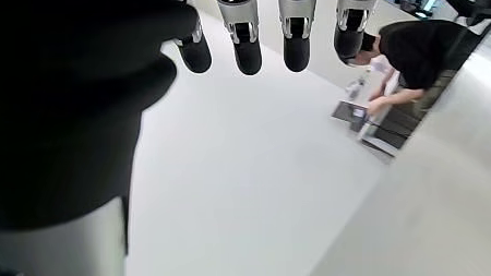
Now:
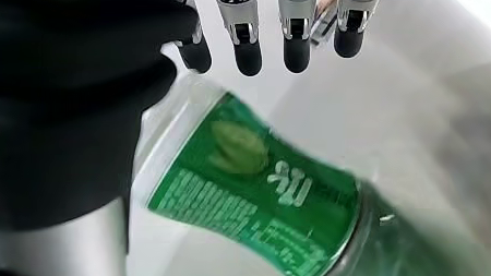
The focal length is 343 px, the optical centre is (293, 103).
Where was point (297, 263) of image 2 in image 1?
out of view
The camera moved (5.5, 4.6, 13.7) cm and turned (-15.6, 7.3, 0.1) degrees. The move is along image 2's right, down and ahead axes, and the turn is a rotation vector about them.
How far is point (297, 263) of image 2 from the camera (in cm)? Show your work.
In image 1: out of view, so can't triangulate
Depth ≈ 10.1 cm
